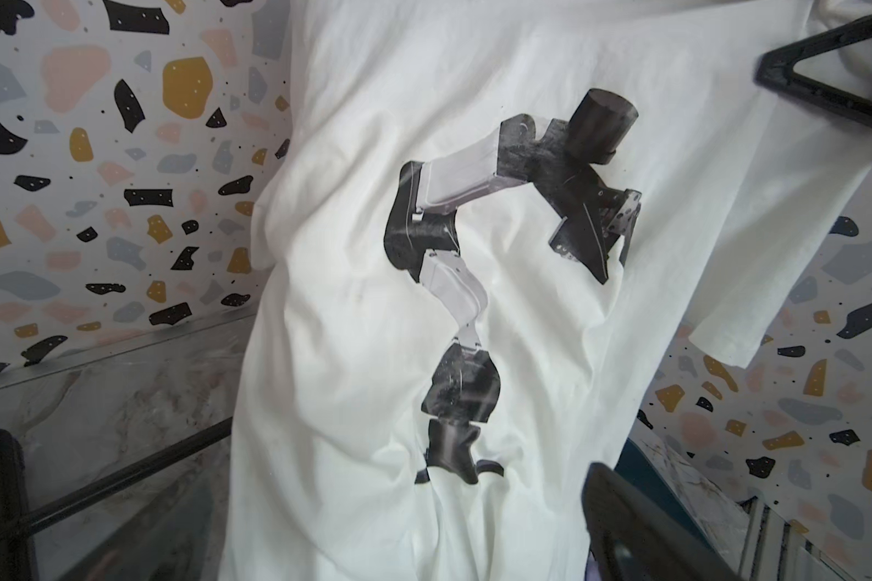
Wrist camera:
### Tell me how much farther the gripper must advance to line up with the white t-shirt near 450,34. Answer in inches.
9.8in

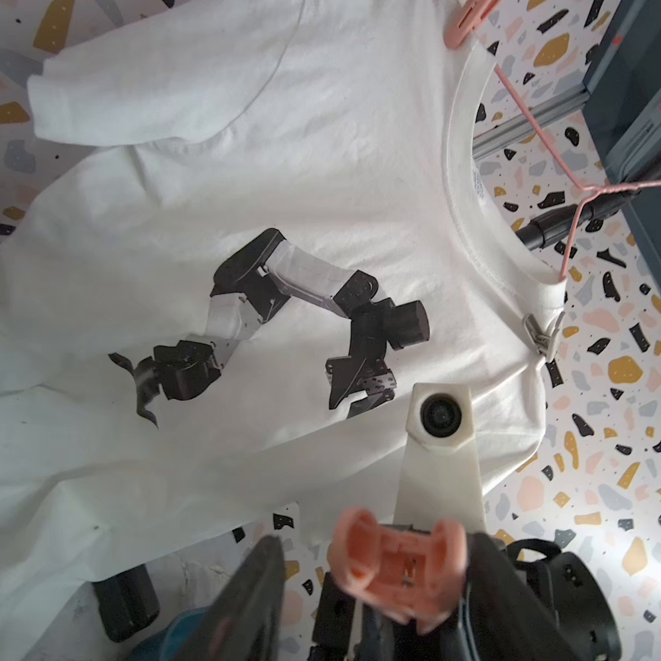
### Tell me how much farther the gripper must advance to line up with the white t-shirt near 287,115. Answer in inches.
10.9in

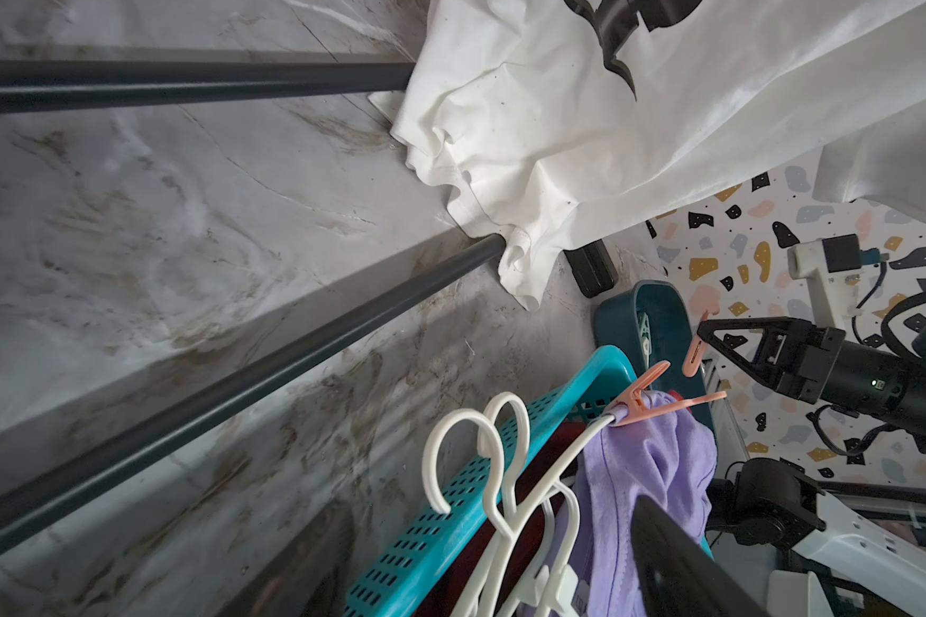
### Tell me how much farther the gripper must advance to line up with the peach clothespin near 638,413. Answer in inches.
4.9in

